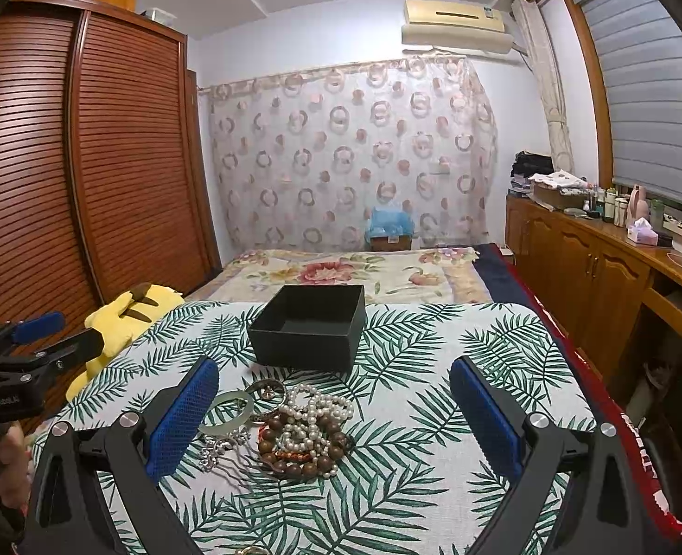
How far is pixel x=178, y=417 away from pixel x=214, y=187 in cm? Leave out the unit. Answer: 255
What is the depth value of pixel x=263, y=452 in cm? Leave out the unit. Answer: 22
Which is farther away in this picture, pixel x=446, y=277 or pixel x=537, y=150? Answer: pixel x=537, y=150
